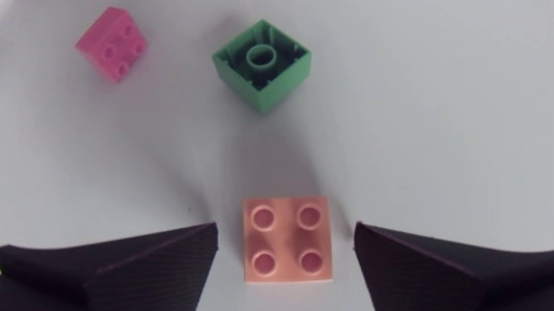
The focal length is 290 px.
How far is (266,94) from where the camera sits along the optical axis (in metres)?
0.12

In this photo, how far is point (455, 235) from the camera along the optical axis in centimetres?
11.3

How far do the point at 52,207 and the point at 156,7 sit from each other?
0.471 feet

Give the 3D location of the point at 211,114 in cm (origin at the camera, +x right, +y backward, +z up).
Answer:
(-3.2, -13.8, 2.0)

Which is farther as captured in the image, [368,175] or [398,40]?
[398,40]

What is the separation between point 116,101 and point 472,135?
0.640 ft

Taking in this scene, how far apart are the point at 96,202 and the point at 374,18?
0.19 meters

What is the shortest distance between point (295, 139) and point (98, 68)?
11.6cm

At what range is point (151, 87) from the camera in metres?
0.15

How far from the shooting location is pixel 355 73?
0.14m

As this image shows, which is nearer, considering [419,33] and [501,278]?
[501,278]

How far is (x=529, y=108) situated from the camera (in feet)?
0.43

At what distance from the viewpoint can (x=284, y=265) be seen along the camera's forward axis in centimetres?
9.6

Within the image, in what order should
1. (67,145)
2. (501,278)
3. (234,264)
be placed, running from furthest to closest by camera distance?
(67,145)
(234,264)
(501,278)

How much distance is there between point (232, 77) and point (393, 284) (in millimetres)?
102

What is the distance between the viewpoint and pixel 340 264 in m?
0.11

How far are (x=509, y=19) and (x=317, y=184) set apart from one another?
0.21m

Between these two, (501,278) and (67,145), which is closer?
(501,278)

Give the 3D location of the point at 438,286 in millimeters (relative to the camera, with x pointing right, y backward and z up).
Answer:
(36, -53, -29)

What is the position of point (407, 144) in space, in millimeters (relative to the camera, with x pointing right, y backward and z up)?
(62, -128, 5)

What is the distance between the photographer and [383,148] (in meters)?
0.13

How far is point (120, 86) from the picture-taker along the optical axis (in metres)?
0.15

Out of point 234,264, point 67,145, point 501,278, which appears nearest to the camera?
point 501,278
